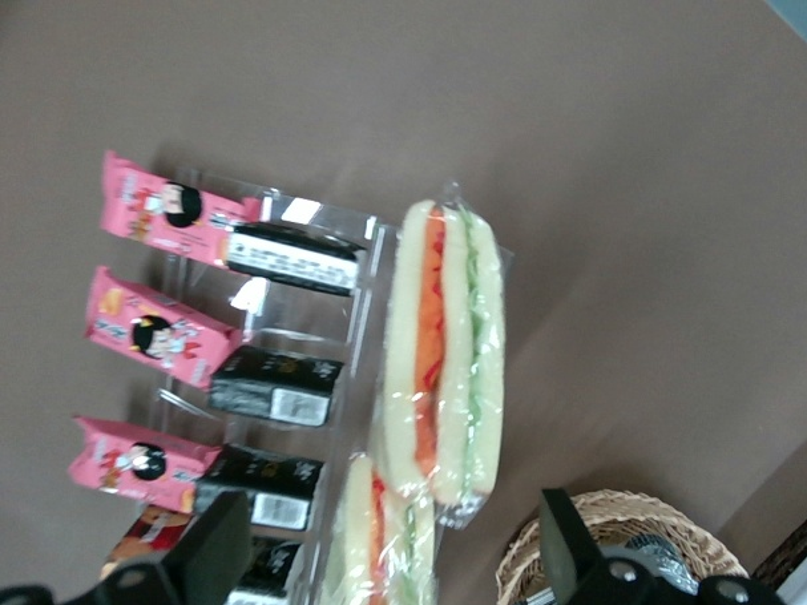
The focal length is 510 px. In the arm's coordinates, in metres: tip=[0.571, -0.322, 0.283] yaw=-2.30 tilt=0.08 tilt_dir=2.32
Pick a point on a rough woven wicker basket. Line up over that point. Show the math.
Rough woven wicker basket: pixel (613, 515)
Where the gripper would land: (407, 436)
Offset right in the picture ≈ 0.152 m
Offset up in the picture ≈ -0.161 m
Picture right, in the arm's axes = (cos(yaw), sin(yaw)) = (cos(-2.30), sin(-2.30)) = (-0.666, -0.746)
Picture up, in the arm's axes = (-sin(yaw), cos(yaw)) = (0.746, -0.666)
Move = offset right × picture right + offset up × picture up = 0.152 × (-0.666, -0.746) + (-0.161) × (0.746, -0.666) = (-0.221, -0.006) m
Target = tip + move = (0.571, -0.322) + (-0.221, -0.006) = (0.350, -0.328) m
Length of the move = √((-0.221)² + (-0.006)²) = 0.221 m
Lined up before moving (within 0.02 m)? 0.221 ≥ 0.02, so no
